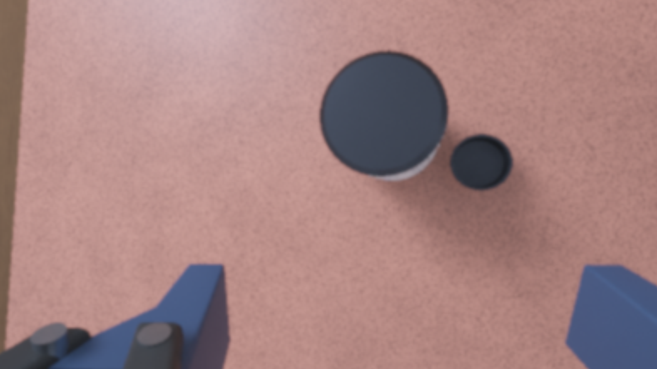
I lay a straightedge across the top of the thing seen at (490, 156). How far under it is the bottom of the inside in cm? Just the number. 1.6
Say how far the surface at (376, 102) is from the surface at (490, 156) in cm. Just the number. 13.2
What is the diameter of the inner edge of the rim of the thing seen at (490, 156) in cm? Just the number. 3.8
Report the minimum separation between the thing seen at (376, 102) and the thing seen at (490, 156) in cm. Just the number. 1.1
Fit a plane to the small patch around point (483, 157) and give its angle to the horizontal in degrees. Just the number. 0
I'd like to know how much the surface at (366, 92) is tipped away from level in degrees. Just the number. 0
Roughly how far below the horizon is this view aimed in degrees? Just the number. 78
